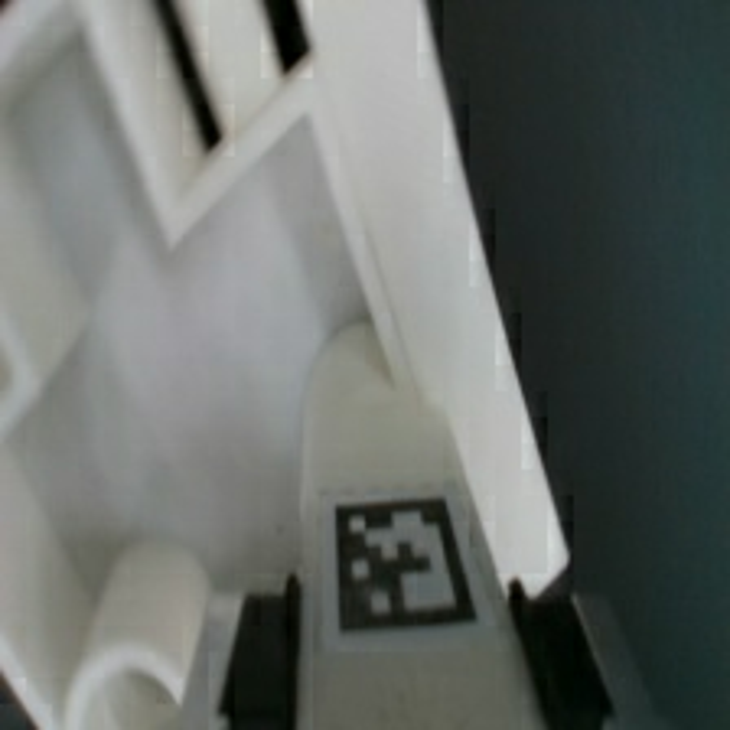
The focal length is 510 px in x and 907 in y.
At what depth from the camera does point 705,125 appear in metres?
0.14

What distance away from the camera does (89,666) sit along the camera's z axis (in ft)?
0.42

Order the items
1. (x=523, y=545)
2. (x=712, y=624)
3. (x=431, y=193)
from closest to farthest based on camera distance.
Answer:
(x=431, y=193) < (x=523, y=545) < (x=712, y=624)

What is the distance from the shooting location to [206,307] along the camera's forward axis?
0.443 feet

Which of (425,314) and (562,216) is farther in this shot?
(562,216)

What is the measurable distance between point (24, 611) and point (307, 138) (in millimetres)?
99

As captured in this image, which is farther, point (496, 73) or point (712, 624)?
point (712, 624)

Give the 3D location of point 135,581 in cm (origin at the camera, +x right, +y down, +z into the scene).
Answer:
(-6.3, 3.3, 13.8)

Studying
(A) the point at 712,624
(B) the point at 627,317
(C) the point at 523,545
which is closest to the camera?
(C) the point at 523,545

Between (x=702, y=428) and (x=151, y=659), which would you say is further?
(x=702, y=428)

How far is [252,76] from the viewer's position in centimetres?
10.9

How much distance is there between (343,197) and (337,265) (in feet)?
0.10

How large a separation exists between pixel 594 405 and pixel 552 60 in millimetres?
59

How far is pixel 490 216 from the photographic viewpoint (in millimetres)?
139

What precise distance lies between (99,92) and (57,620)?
0.08 meters

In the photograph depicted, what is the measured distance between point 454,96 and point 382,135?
3.6 cm

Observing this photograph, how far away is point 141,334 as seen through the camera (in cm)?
13.5

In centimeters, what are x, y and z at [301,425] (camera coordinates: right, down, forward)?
(-1.9, 1.0, 14.4)

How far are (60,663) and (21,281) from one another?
59 mm

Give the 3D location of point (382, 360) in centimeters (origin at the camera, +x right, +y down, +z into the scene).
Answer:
(0.3, 0.0, 11.3)

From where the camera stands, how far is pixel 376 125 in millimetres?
103

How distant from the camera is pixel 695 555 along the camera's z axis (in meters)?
0.17

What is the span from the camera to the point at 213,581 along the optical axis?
0.15 m
